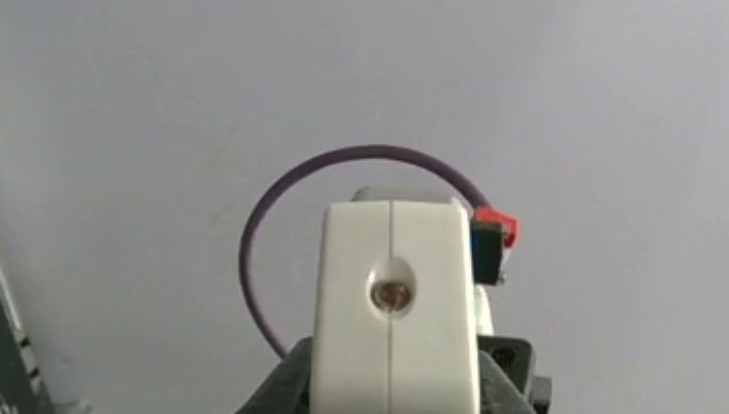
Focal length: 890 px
What's the range from the camera to the surface at <474, 75> in inches?
Around 30.2 inches.
The surface at <670, 382> and the surface at <493, 384>: which of them is farther from the lens?
The surface at <670, 382>.
From this vantage point, how far off is the surface at <458, 104> in inches?
Around 30.5 inches.
